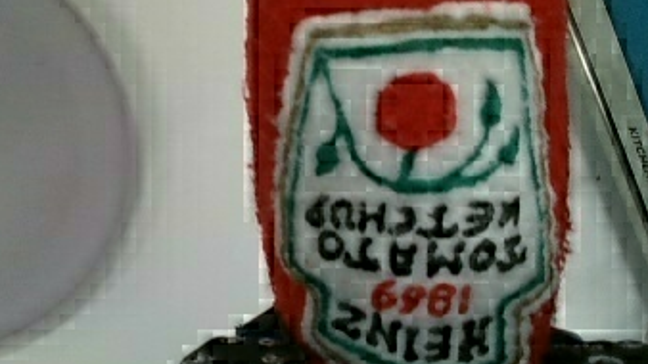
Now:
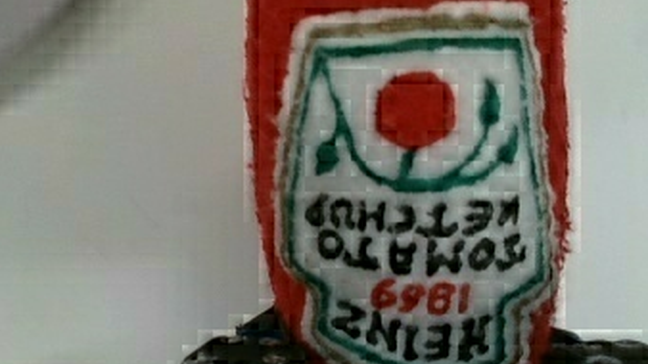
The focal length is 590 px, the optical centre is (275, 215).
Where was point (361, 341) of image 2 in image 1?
moved
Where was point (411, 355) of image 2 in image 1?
moved
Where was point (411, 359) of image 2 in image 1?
moved
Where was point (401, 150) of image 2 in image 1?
moved
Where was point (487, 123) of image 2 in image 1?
moved
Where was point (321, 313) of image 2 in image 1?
moved
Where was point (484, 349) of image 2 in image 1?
moved
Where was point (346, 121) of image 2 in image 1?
moved
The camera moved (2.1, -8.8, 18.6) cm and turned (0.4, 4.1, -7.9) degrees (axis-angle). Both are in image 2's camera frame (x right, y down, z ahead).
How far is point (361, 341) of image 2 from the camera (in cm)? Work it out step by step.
In image 1: it moved, so can't triangulate
Depth by eye ≈ 11.8 cm
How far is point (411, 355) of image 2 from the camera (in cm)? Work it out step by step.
In image 1: it moved, so can't triangulate
Depth by eye ≈ 11.7 cm
